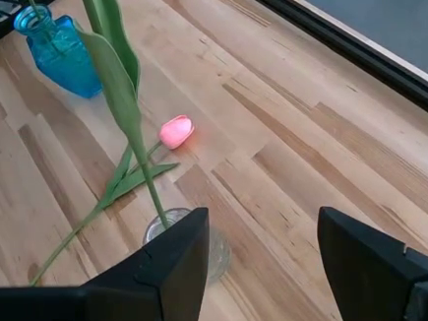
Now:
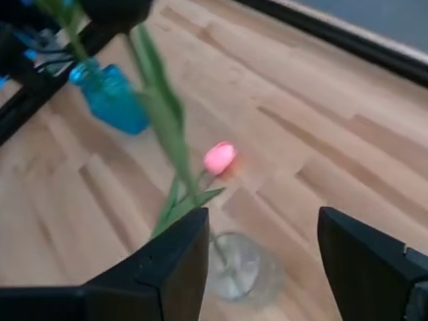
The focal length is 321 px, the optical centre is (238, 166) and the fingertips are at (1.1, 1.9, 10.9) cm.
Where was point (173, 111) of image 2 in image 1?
[127, 69]
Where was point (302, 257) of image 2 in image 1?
[249, 238]
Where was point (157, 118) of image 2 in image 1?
[109, 77]
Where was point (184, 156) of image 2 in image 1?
[137, 123]
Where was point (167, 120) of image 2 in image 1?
[120, 80]
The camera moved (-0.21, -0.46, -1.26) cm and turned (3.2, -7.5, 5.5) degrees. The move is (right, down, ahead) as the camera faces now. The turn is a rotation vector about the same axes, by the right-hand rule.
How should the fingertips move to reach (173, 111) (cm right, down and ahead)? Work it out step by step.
Match in image 1: (127, 69)
Lens distortion: small, but the point shifts too little to triangulate reliably
Depth by eye ~ 17.7 cm
Right of the camera = (x - centre x) * depth / focal length = (173 - 238) * 17.7 / 321 = -3.6 cm
Down from the camera = (y - centre y) * depth / focal length = (111 - 166) * 17.7 / 321 = -3.0 cm
From the fingertips = (right, down, depth) - fingertips = (-3.6, -3.0, 17.7) - (1.1, 1.9, 10.9) = (-4.7, -4.9, 6.8) cm
Would the fingertips close on that exact spot? no
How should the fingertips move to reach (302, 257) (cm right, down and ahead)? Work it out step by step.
Match in image 1: (249, 238)
Lens distortion: small
Without the rotation = (249, 238) rotated by (-3.2, 7.5, -5.5) degrees = (300, 255)
Disparity in x = 300 - 302 = -2 px, too small to triangulate
Depth by eye ~ 35.5 cm
Right of the camera = (x - centre x) * depth / focal length = (302 - 238) * 35.5 / 321 = 7.1 cm
Down from the camera = (y - centre y) * depth / focal length = (257 - 166) * 35.5 / 321 = 10.1 cm
From the fingertips = (right, down, depth) - fingertips = (7.1, 10.1, 35.5) - (1.1, 1.9, 10.9) = (6.0, 8.2, 24.6) cm
Would the fingertips close on that exact spot? no
